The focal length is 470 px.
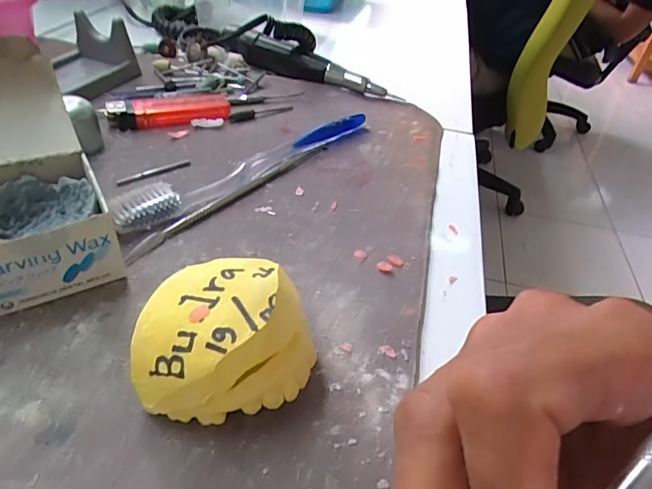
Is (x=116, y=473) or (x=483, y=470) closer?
(x=483, y=470)

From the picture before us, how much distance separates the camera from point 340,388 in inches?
6.90

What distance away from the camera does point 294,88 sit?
0.377 metres

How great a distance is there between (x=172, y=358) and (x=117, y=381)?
0.118 ft

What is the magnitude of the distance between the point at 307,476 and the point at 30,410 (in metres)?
0.095

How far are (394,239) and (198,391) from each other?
0.133 meters

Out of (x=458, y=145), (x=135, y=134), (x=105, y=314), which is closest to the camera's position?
(x=105, y=314)

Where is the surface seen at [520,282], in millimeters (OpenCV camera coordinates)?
(558, 109, 1356)

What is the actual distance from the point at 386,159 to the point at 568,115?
2030 mm

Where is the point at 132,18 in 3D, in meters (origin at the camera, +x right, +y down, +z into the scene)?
(-0.197, -0.230, 0.479)

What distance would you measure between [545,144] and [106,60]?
190.0 cm

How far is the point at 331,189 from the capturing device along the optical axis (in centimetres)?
27.3

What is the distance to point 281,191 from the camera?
266 millimetres

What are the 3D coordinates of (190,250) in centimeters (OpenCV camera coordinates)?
(-6.4, 0.3, 22.3)

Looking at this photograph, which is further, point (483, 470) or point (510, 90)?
point (510, 90)

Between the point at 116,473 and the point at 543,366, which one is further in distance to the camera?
the point at 116,473

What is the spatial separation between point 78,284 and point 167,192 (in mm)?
64

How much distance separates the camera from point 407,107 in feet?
1.204

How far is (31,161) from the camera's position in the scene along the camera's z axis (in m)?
0.207

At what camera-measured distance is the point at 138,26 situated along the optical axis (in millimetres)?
479

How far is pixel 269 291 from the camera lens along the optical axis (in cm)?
16.0

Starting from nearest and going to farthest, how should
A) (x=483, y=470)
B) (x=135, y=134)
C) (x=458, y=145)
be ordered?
(x=483, y=470) → (x=135, y=134) → (x=458, y=145)

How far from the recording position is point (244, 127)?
32.1cm
